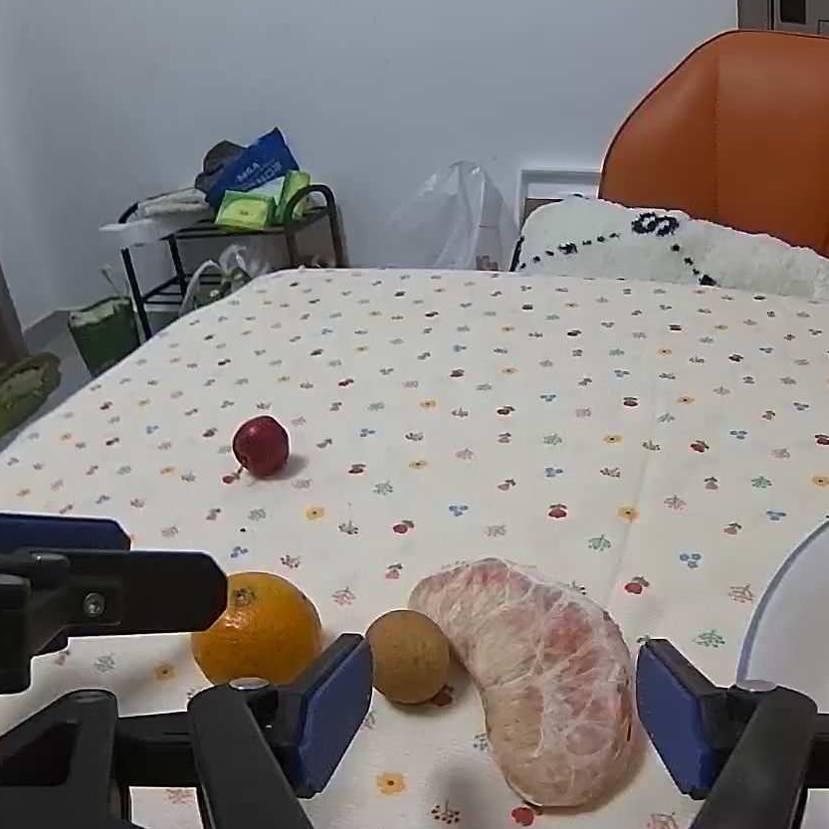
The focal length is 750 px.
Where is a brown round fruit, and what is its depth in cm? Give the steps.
Location: (406, 644)
Edge pixels: (402, 609), (417, 703)
Apparent span = √((417 − 402)² + (703 − 609)²) = 95 px
Actual span ≈ 2.7 cm
Depth = focal length × actual span ÷ apparent span = 750 × 2.7 ÷ 95 = 21.3 cm
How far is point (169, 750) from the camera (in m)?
0.083
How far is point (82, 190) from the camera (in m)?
2.060
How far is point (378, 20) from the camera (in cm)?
152.0
